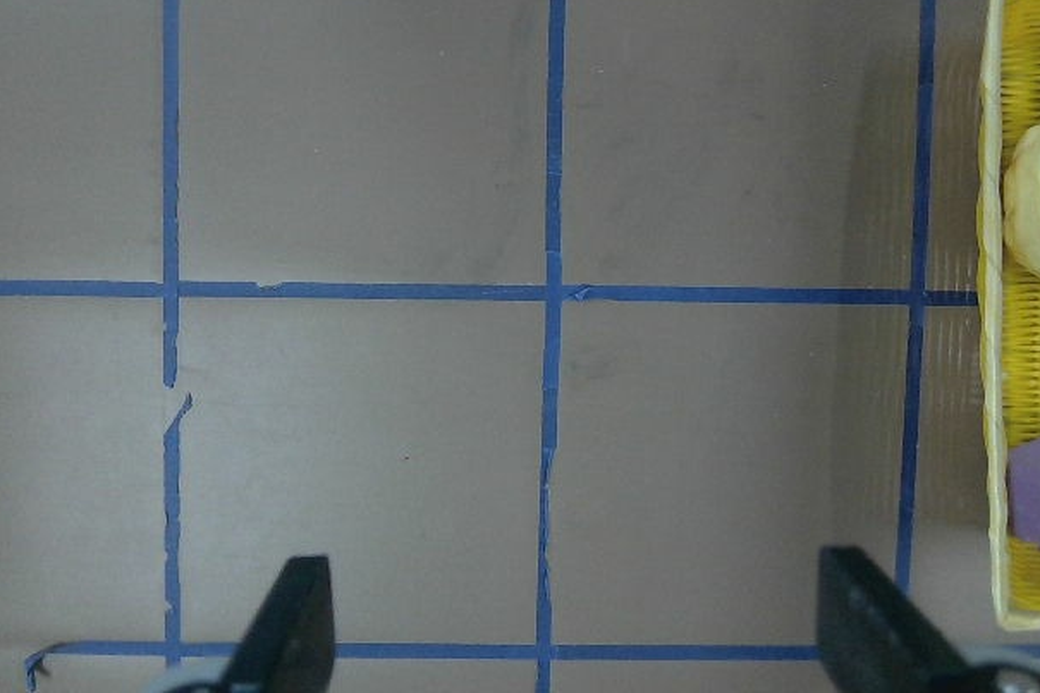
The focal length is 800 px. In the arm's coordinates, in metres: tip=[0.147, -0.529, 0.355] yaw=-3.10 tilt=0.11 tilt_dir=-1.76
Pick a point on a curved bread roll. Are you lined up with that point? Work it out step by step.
Curved bread roll: at (1032, 172)
Where the gripper would land: (521, 375)
Gap right in the image ≈ 0.302 m
Gap up in the image ≈ 0.118 m
Image right, in the arm's axes = (cos(yaw), sin(yaw)) = (cos(-3.10), sin(-3.10)) = (-0.999, -0.042)
Image up, in the arm's axes = (-sin(yaw), cos(yaw)) = (0.042, -0.999)
Move = gap right × image right + gap up × image up = 0.302 × (-0.999, -0.042) + 0.118 × (0.042, -0.999) = (-0.297, -0.131) m
New position = tip + move = (0.147, -0.529) + (-0.297, -0.131) = (-0.150, -0.660) m
Length of the move = √((-0.297)² + (-0.131)²) = 0.325 m
Lined up (within 0.02 m)? 0.325 ≥ 0.02, so no
